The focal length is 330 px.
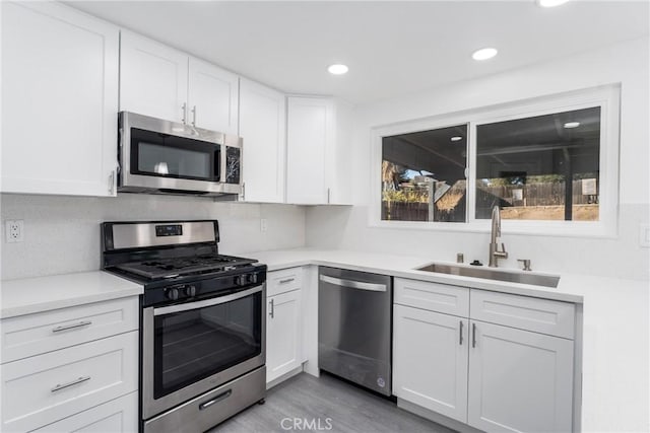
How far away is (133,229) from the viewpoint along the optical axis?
2078 millimetres

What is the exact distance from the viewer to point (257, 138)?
2.55 m

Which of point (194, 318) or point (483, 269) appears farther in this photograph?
point (483, 269)

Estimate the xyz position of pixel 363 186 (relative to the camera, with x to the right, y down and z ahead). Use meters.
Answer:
(0.36, -0.29, 3.14)

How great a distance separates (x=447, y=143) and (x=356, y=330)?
1.66 metres

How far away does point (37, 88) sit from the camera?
1.53 m

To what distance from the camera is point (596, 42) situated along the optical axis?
1.93m

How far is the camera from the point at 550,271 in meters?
2.15

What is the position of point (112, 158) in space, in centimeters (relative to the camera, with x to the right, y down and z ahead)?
(-114, -31, 177)

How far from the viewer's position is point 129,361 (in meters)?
1.57

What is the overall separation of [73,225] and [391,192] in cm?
237

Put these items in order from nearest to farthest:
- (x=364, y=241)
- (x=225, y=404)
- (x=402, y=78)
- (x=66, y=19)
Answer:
(x=66, y=19) < (x=225, y=404) < (x=402, y=78) < (x=364, y=241)

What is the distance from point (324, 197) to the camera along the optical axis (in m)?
2.86

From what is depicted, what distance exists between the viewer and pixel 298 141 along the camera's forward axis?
110 inches

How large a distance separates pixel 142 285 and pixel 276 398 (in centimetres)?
125

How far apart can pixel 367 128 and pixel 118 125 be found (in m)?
2.03

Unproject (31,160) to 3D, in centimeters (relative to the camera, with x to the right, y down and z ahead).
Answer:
(-136, -26, 153)

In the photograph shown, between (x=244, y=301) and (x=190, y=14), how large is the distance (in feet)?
5.35

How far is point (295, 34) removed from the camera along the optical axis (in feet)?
6.19

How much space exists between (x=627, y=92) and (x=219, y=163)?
2514mm

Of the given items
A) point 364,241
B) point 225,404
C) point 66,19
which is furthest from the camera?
point 364,241

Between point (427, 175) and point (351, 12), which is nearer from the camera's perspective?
point (351, 12)
